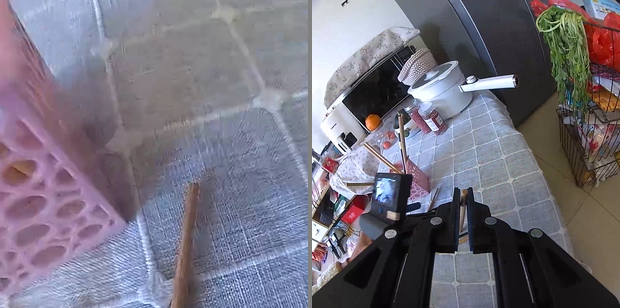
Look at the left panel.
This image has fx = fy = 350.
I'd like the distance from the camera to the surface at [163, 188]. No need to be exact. 15 cm
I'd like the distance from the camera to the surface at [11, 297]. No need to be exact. 14 cm
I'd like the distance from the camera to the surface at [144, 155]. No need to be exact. 16 cm
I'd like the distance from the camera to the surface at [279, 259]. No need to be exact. 13 cm
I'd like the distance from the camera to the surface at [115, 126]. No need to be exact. 18 cm
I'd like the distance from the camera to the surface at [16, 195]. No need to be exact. 9 cm
